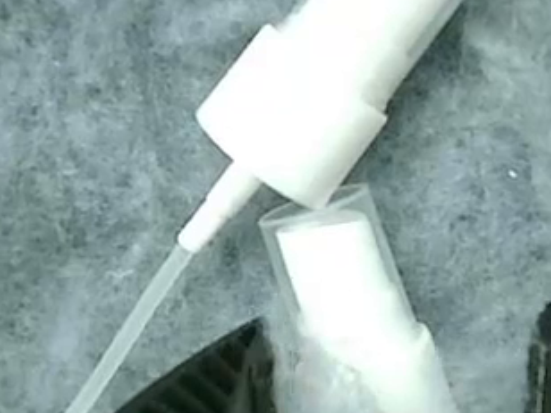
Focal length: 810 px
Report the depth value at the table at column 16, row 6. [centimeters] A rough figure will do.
13

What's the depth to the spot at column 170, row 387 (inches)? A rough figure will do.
4

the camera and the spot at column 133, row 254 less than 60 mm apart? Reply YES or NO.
NO

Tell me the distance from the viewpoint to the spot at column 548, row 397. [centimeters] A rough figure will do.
11

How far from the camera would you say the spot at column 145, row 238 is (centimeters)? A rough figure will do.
13

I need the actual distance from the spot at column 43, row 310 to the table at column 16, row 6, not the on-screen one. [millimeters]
50

